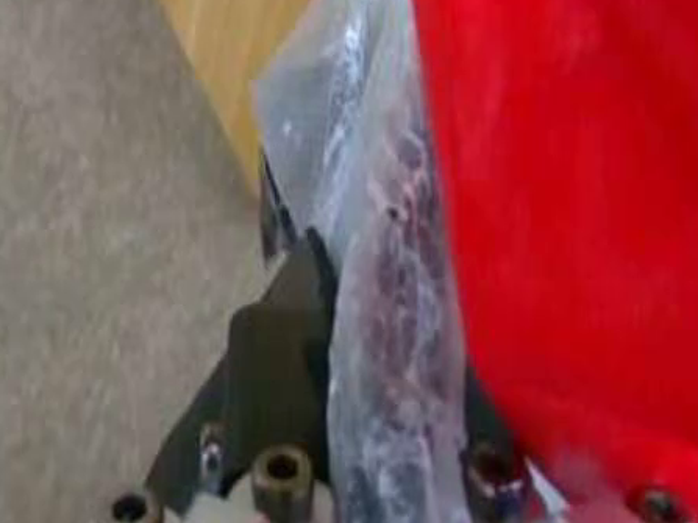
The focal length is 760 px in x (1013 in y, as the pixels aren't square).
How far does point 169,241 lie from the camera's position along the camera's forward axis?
462mm

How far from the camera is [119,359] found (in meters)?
0.413

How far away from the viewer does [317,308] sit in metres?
0.120

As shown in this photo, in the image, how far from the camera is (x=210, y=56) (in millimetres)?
510

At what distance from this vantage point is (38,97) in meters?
0.476

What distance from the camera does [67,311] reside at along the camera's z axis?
0.415m

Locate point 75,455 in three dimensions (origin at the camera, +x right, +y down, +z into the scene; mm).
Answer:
(-142, 75, 379)

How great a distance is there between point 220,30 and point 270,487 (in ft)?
1.398

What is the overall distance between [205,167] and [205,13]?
0.255 ft

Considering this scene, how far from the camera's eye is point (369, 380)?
10.5 cm

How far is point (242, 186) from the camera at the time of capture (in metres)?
0.500

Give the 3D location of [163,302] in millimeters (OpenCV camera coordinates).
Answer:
(-110, 18, 440)

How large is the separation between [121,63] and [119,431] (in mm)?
211

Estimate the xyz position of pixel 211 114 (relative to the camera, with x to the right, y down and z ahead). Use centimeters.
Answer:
(-9.6, -7.6, 52.0)

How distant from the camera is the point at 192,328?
439mm
